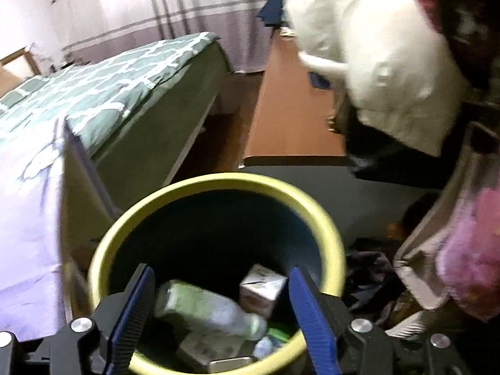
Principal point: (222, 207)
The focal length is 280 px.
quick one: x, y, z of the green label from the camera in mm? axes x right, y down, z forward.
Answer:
(-12, 137, 337)
